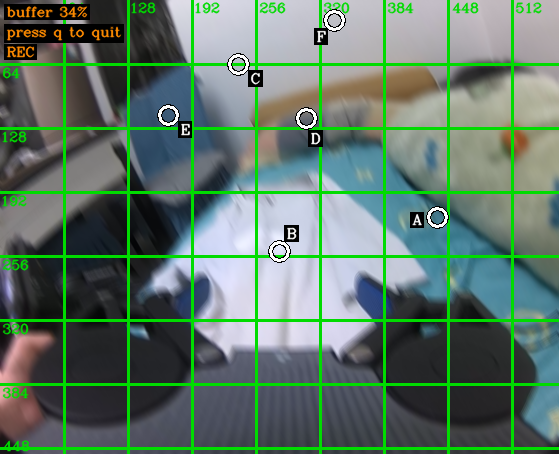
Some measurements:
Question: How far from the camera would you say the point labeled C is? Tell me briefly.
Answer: 112.2 cm.

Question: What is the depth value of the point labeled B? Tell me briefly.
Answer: Maybe 39.6 cm.

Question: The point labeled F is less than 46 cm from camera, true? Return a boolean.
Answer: False

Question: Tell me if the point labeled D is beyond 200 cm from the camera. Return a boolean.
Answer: False

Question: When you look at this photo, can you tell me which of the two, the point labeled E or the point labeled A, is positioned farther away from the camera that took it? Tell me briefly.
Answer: The point labeled E sits farther back.

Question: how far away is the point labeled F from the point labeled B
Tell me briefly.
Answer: Estimated: 106.2 cm.

